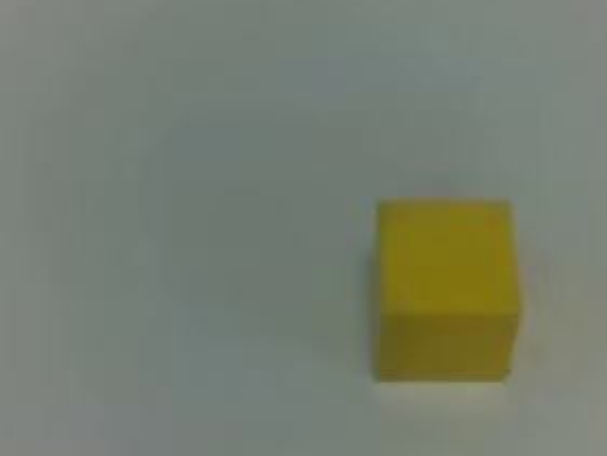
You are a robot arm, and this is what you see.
- From this vantage point, how far off is the spot at pixel (152, 253), in mm? Digits only.
= 418
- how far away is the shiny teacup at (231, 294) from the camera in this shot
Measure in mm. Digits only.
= Not in view.
- Need to know the nearer one: the spot at pixel (87, 372) or the spot at pixel (450, 55).
= spot at pixel (87, 372)
- Give a pixel on the yellow cube, and its distance along the optical axis in mm.
= (446, 288), 362 mm
